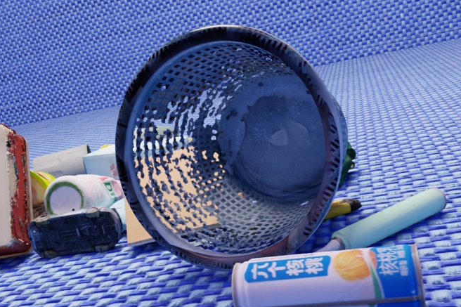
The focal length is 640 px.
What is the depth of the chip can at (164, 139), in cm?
114.1
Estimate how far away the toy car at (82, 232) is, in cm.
80.7
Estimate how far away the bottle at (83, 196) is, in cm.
92.9
